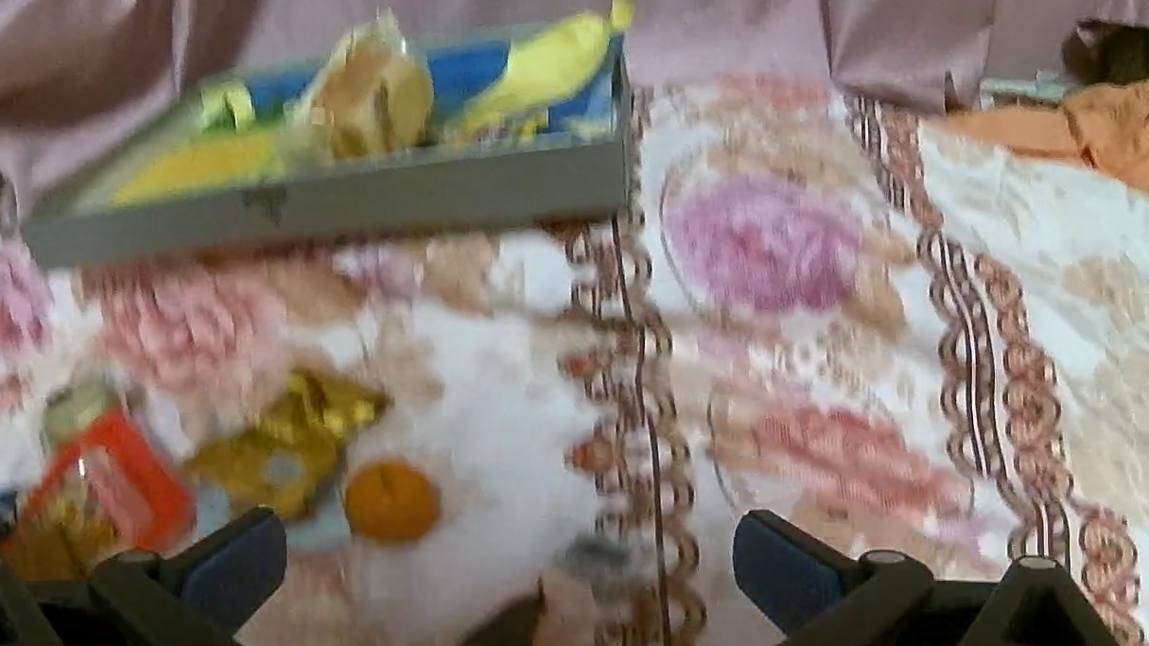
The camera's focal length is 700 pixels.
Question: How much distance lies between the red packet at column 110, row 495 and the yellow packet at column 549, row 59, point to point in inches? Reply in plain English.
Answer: Roughly 15.6 inches in a straight line.

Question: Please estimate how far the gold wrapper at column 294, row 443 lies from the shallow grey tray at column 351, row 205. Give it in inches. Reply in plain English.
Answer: About 4.3 inches, straight-line.

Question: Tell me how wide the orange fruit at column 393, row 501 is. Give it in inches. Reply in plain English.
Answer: About 1.6 inches, judging by the image.

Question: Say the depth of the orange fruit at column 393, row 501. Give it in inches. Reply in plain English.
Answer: That's 10.3 inches.

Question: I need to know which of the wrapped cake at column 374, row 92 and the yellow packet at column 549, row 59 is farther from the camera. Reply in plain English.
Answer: The yellow packet is deeper.

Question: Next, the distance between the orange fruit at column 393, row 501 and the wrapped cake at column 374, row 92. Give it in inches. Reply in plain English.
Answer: Straight line: 7.5 inches.

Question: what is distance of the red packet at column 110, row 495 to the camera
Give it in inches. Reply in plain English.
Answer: 11.3 inches, roughly.

